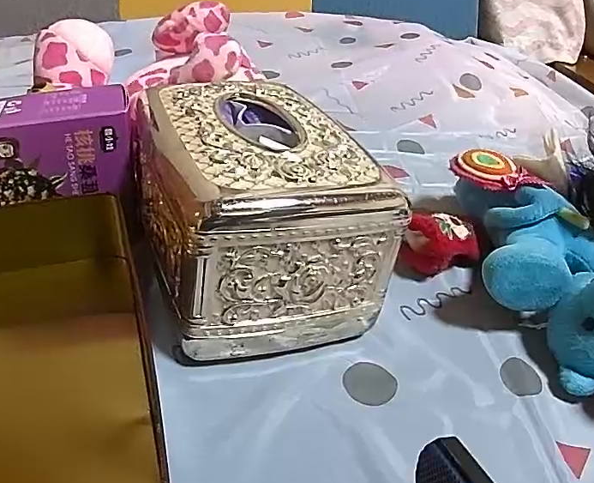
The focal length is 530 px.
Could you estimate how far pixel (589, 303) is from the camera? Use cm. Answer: It's about 28.9 centimeters away.
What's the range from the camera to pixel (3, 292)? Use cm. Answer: 29.8 centimeters, roughly.
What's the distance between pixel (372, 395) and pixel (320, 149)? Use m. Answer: That's roughly 0.134 meters.
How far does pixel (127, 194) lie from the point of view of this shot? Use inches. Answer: The depth is 13.1 inches.
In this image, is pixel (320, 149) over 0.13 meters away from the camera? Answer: Yes
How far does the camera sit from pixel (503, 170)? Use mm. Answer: Maybe 383 millimeters.
